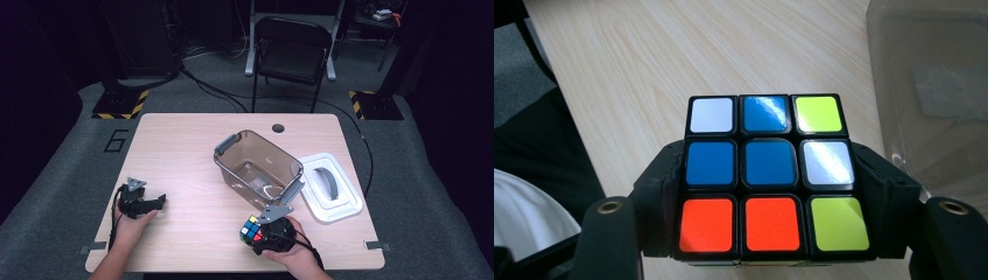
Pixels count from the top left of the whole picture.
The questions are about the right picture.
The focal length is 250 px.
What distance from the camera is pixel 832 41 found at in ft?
0.756

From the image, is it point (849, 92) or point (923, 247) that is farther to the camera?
point (849, 92)

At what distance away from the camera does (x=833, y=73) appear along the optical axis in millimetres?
213

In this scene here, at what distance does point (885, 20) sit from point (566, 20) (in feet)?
1.054

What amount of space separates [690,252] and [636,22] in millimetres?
256

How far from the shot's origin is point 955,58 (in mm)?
209

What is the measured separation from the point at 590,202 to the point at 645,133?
0.082 meters

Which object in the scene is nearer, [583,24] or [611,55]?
[611,55]

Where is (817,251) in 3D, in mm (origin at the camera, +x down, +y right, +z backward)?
(31, 21, -70)

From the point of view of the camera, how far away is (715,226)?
7.5cm

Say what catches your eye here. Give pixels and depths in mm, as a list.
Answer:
- cube [768, 175]: 83 mm

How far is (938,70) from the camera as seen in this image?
0.203 m

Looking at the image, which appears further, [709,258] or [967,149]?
[967,149]

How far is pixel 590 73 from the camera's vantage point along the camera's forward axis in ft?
0.746

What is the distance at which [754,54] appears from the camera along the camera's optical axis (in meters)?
0.228

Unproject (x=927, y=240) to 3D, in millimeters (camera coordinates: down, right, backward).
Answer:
(25, 46, -61)

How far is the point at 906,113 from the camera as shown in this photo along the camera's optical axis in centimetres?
19.1

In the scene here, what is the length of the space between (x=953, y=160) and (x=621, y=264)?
0.210 m
